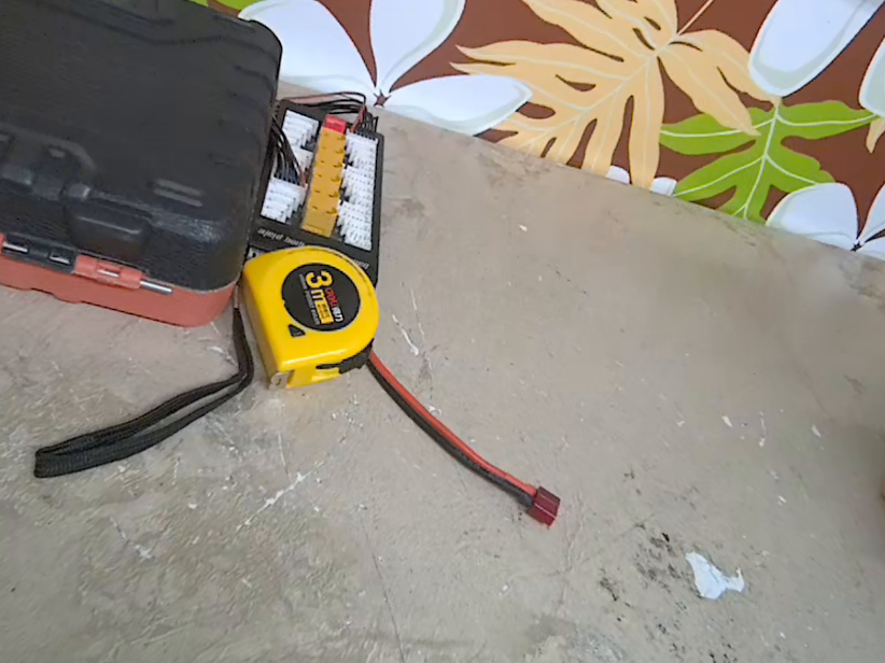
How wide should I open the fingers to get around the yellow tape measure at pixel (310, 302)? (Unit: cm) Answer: 5.7 cm
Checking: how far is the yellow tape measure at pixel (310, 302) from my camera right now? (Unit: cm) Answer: 31.4 cm
